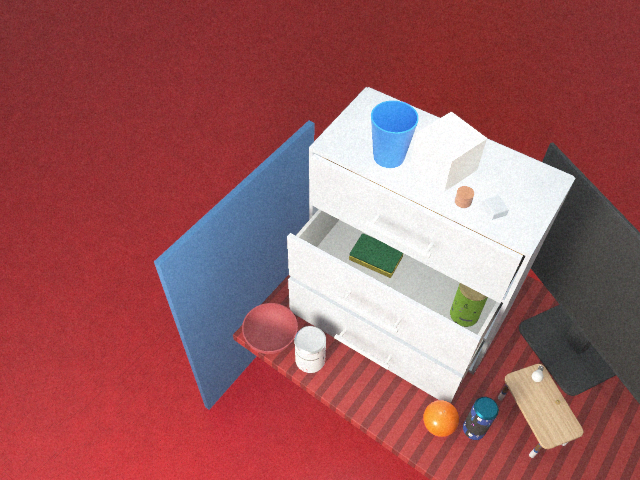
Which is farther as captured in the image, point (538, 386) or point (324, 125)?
point (324, 125)

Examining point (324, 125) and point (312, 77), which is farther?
point (312, 77)

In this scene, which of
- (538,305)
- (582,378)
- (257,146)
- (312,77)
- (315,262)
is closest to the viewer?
(315,262)

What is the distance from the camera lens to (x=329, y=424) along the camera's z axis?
7.578 feet

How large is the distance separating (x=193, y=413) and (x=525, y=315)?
1.287 metres

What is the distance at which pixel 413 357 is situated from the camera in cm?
142.9

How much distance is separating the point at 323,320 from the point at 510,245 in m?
0.562

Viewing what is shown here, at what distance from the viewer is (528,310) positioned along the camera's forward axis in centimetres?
166.3

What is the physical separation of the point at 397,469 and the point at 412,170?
1.342m

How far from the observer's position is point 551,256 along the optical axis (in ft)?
4.990

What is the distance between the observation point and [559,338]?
1.604 meters

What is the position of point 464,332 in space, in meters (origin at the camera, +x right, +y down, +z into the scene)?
(0.285, 0.183, 1.249)

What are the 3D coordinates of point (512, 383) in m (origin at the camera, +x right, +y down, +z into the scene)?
(0.437, 0.326, 1.436)

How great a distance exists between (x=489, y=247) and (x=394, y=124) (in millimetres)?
308

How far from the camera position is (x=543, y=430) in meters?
1.372

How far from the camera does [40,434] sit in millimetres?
2276

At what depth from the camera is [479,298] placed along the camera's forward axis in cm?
133.4
